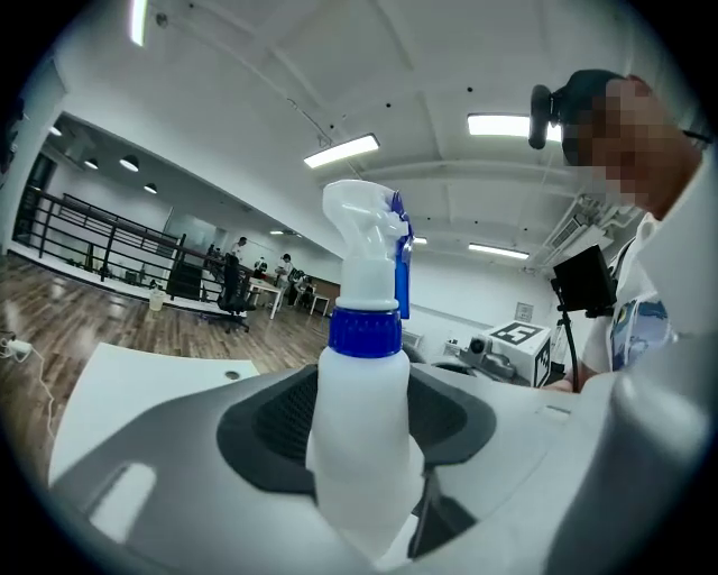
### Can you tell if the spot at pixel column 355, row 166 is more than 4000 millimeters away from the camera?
No.

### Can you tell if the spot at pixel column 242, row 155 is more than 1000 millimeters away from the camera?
Yes.

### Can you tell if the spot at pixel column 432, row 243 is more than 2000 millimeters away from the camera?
Yes.

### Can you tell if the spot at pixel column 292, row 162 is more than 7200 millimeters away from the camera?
No.

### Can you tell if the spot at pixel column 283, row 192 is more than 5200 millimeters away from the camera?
No.

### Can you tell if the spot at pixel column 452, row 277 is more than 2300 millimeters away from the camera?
Yes.

